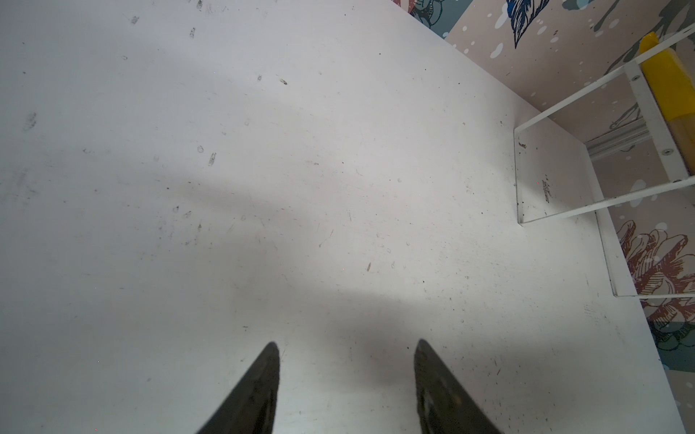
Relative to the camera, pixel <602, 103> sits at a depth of 23.2 inches.
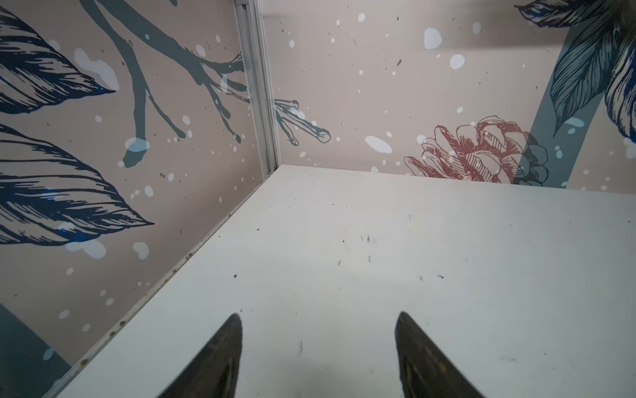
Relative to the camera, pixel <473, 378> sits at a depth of 7.3 inches.
